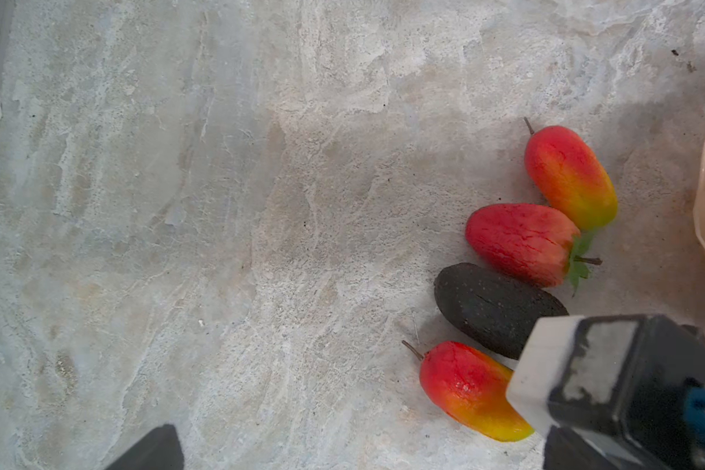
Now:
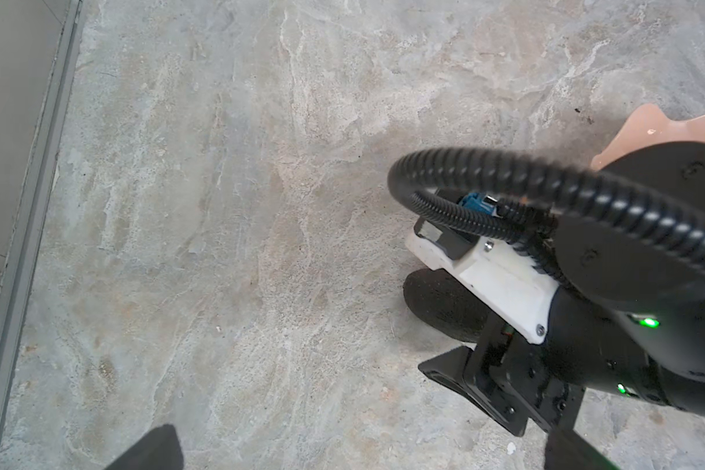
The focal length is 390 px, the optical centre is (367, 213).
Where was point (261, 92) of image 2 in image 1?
[259, 12]
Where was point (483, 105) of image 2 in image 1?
[551, 40]
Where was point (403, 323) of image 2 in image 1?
[430, 326]
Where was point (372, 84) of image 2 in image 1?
[405, 5]
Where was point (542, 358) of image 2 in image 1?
moved
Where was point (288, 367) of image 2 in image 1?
[287, 375]
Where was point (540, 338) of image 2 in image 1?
moved
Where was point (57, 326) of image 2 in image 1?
[4, 309]
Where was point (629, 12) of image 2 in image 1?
out of view
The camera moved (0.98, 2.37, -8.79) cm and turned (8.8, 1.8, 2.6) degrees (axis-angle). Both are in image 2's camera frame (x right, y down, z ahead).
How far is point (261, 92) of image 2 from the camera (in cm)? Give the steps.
In image 1: (259, 12)
Lens distortion: small, but non-square pixels can throw off triangulation
Depth ≈ 43.7 cm
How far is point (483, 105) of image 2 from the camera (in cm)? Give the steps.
In image 1: (551, 40)
Lens distortion: small, but non-square pixels can throw off triangulation
Depth ≈ 45.6 cm
